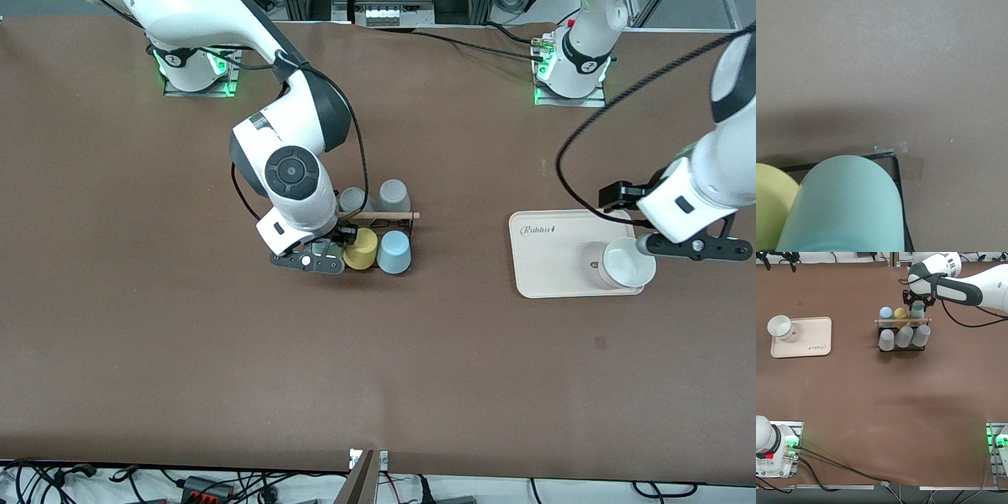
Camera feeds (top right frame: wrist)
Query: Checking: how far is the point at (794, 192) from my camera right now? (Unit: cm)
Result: 22.6
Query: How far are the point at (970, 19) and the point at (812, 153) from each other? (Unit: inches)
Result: 7.4
